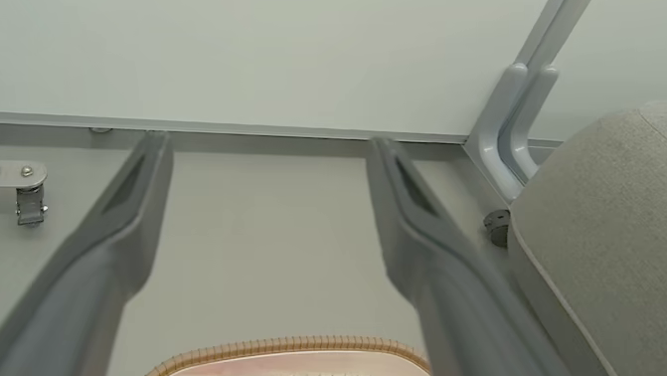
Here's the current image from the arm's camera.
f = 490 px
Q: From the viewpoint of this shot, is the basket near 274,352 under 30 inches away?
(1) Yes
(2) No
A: 1
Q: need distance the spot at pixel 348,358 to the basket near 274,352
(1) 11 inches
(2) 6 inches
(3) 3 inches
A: 3
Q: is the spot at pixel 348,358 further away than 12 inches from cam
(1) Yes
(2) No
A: 1
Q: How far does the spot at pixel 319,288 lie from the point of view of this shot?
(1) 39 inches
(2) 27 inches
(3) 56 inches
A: 2
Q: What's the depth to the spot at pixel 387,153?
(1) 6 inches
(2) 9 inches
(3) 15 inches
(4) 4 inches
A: 4
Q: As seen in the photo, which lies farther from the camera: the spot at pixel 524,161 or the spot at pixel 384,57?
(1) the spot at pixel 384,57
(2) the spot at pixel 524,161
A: 2
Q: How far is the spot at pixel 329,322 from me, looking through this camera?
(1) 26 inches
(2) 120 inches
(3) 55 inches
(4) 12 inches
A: 1
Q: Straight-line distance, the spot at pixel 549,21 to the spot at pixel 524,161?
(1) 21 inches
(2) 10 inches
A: 2
